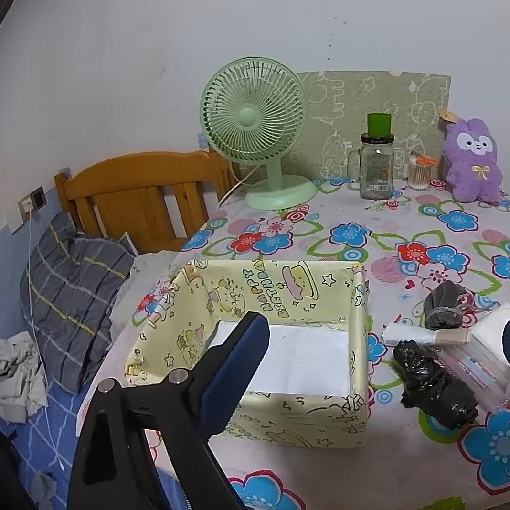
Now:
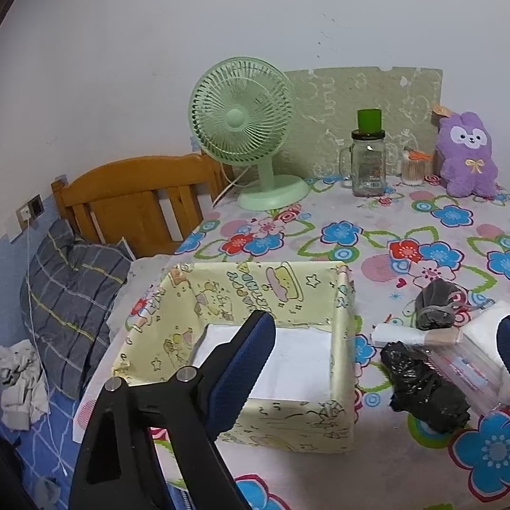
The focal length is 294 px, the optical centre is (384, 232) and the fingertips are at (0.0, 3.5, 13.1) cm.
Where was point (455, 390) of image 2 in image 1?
[465, 388]
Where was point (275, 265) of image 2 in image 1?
[292, 264]
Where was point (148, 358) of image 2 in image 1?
[161, 354]
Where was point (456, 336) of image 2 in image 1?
[465, 336]
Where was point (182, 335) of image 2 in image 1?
[194, 332]
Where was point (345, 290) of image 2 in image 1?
[362, 289]
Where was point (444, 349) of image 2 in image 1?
[454, 348]
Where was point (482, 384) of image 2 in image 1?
[490, 382]
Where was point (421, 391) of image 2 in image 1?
[432, 388]
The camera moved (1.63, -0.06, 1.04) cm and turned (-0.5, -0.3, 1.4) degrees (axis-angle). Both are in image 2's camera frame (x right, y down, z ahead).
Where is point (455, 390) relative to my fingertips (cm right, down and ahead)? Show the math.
Match in image 1: (465, 388)
Lens distortion: too large to triangulate
Estimated depth ≈ 22.9 cm
Right of the camera ≈ 6.4 cm
Down from the camera ≈ 14.1 cm
From the fingertips = (right, down, depth) - fingertips = (6.4, 14.1, 22.9) - (0.0, 3.5, 13.1) = (6.4, 10.6, 9.8) cm
Between the fingers? no
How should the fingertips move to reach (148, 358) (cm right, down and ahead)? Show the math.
Match in image 1: (161, 354)
Lens distortion: too large to triangulate
Estimated depth ≈ 18.2 cm
Right of the camera ≈ -21.2 cm
Down from the camera ≈ 11.4 cm
From the fingertips = (right, down, depth) - fingertips = (-21.2, 11.4, 18.2) - (0.0, 3.5, 13.1) = (-21.2, 7.9, 5.1) cm
Between the fingers? no
